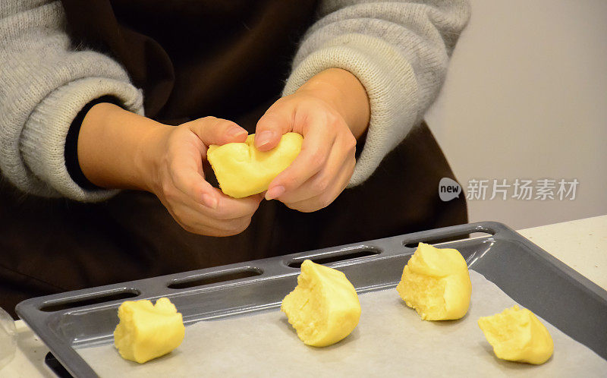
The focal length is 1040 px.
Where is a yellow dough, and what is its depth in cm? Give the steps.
Position in the image: (251, 164)
Endpoints: (215, 174), (300, 149)
Span in the image = sqrt((300 - 215)^2 + (174 - 149)^2) = 89 px
True span ≈ 8.5 cm
Depth = focal length * true span / span in the image = 1040 * 8.5 / 89 = 99.3 cm
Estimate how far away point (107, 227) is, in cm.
121.0
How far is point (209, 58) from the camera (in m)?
1.253
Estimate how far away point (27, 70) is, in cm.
113.2
